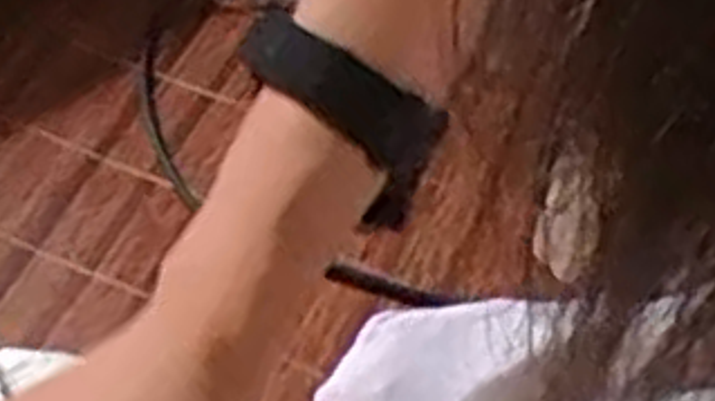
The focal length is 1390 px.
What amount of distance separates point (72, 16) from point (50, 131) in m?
0.08

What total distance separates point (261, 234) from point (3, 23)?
12.23 inches

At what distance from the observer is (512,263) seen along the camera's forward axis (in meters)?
0.63

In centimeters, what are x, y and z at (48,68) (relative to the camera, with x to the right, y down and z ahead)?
(-15.7, -6.7, 69.6)

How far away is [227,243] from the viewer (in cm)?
45.7

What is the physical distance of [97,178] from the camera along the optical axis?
0.65 m

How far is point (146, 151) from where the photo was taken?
25.93 inches

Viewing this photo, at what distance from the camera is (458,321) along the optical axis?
0.59 metres

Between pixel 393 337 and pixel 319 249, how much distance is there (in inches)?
5.58

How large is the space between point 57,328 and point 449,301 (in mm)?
170

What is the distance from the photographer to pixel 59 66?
27.45 inches

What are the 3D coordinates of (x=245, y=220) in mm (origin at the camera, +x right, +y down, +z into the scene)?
(-37, 7, 455)

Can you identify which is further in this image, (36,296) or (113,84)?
(113,84)

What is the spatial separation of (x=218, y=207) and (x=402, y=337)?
151 millimetres

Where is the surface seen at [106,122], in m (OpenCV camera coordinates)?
(-0.122, -0.038, 0.670)

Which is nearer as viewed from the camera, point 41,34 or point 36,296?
point 36,296

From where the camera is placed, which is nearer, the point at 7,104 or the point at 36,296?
the point at 36,296

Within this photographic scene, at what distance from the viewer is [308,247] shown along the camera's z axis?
0.46 m

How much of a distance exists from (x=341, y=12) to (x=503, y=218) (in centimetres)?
20.2

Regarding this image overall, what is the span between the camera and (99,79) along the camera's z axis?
2.276 feet

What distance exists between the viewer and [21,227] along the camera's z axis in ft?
2.04
